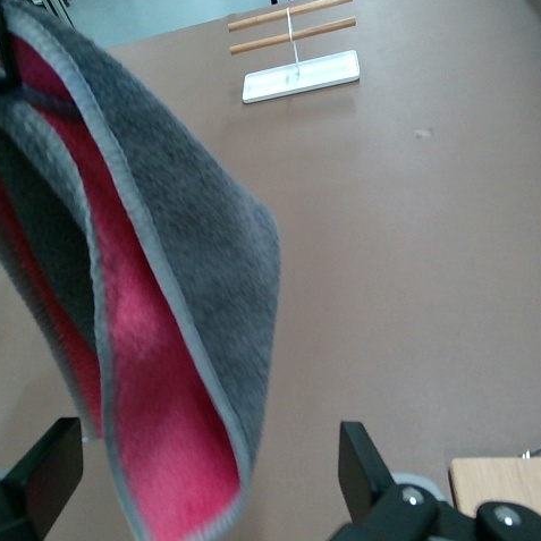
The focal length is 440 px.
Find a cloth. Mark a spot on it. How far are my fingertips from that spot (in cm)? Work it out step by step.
Where the fingertips would meet: pixel (214, 430), depth ≈ 16.4 cm
Cloth: pixel (138, 252), depth ≈ 13.5 cm
Forward = object depth − fingertip depth = 13.5 − 16.4 = -2.9 cm
Right of the fingertips ≈ -2.1 cm
Down from the fingertips ≈ -6.5 cm
Straight-line distance = √(forward² + right² + down²) = √((-2.9)² + (-2.1)² + (-6.5)²) = 7.4 cm
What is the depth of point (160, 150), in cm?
13.5
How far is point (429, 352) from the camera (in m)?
0.473
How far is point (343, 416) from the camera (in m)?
0.455
